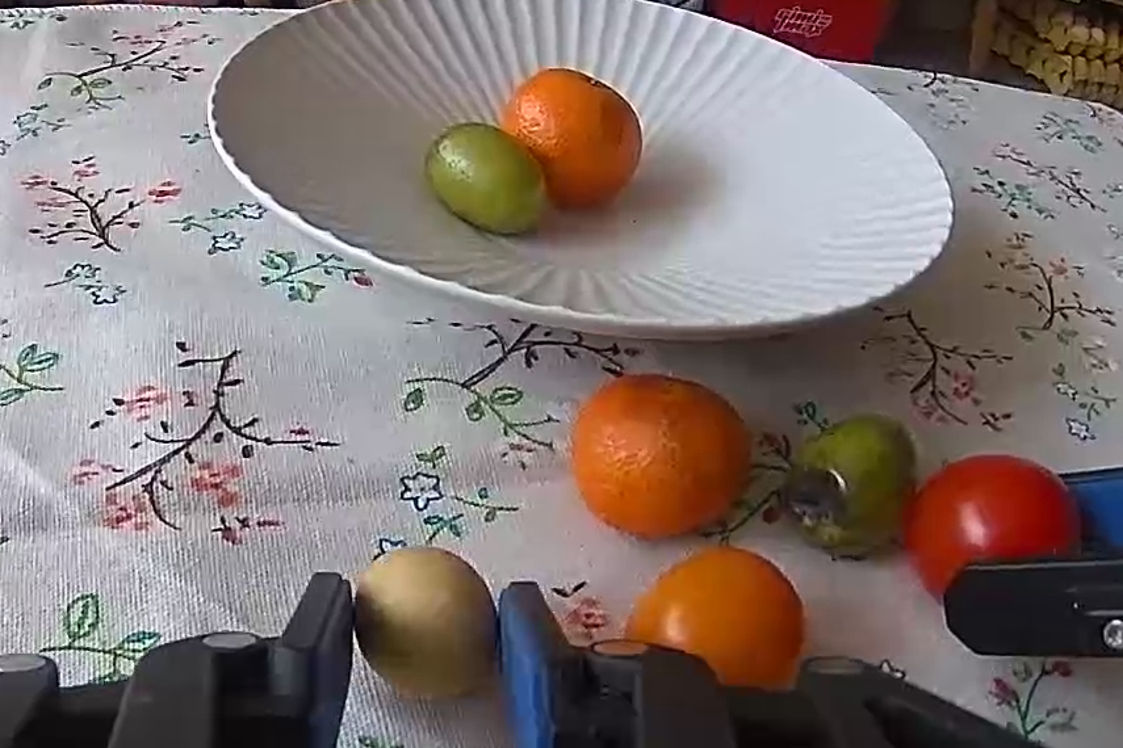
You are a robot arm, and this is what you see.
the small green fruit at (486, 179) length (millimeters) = 37
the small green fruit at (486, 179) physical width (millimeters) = 26
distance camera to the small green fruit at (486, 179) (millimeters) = 265
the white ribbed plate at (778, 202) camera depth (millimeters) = 282
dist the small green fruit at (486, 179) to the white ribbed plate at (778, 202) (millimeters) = 93
